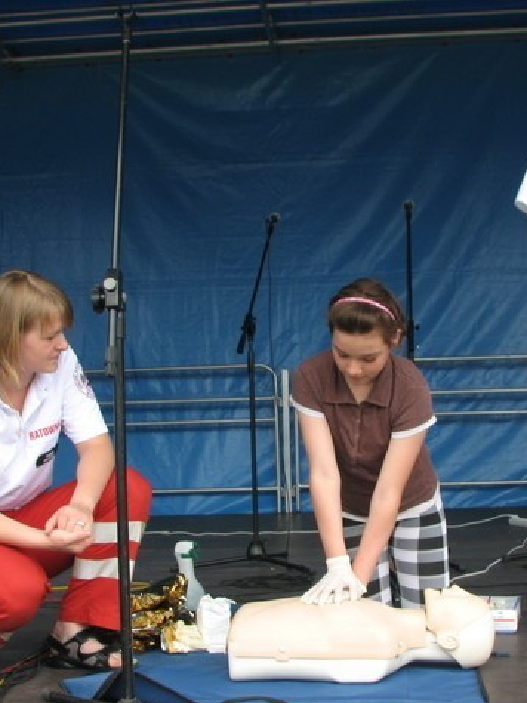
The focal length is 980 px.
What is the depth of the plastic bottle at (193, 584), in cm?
284.6
